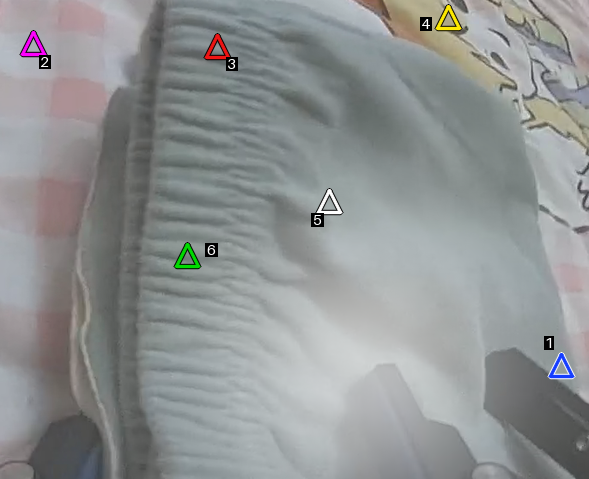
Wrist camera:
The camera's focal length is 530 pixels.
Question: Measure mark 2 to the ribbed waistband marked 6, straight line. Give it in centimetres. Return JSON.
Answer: {"answer_cm": 9.6}

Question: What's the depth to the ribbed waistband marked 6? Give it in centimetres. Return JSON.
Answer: {"answer_cm": 9.9}

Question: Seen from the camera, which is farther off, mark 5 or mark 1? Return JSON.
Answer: {"answer": "mark 1"}

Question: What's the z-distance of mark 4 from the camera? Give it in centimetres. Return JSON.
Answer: {"answer_cm": 28.3}

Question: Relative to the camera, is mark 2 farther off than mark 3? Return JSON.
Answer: {"answer": true}

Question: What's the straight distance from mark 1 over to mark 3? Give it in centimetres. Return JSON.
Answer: {"answer_cm": 14.4}

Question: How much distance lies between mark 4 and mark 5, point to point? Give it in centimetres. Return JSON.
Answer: {"answer_cm": 22.7}

